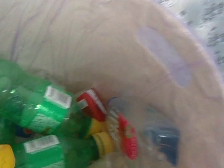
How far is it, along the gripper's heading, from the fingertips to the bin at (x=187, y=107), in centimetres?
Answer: 13.3
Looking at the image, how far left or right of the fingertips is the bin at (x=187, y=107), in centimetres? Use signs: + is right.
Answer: 6.8
